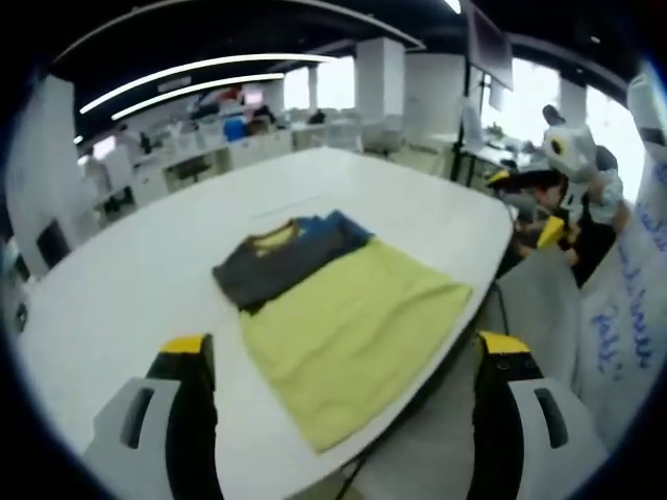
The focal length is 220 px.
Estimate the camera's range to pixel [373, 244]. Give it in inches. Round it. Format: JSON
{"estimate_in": 19}

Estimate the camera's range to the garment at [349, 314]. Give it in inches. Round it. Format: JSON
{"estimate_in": 13}

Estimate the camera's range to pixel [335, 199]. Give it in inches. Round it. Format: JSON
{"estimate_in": 27}

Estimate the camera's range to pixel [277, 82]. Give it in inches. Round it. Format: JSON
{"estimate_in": 190}

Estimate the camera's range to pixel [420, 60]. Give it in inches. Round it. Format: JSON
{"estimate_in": 135}

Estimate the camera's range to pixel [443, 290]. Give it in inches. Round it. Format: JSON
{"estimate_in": 14}

